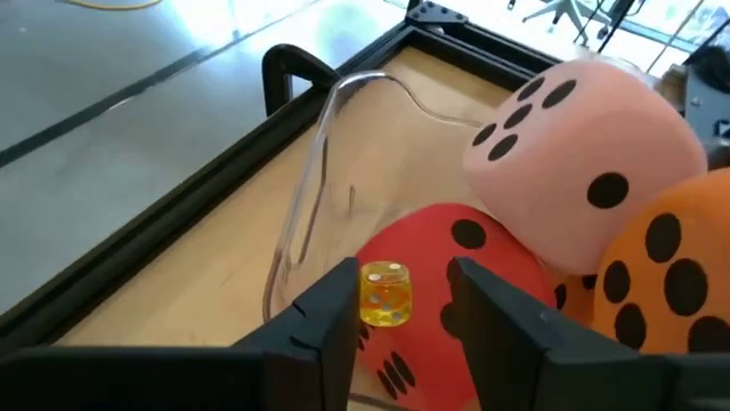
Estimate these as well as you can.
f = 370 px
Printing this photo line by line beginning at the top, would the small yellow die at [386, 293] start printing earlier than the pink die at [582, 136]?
no

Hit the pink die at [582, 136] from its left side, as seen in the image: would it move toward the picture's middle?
no

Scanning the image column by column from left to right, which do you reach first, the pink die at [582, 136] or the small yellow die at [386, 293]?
the small yellow die

